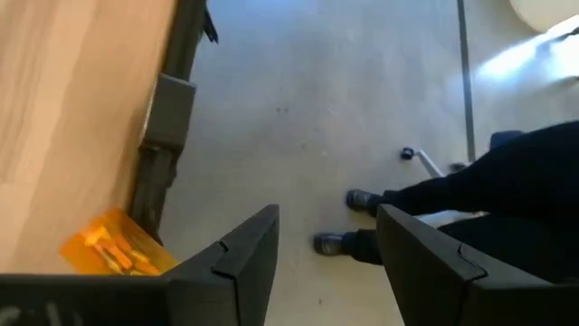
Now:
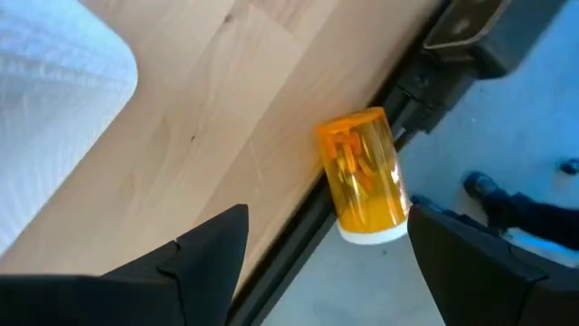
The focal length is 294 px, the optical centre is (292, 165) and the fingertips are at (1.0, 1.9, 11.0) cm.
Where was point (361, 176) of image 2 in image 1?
[142, 265]
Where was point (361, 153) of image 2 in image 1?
[131, 247]
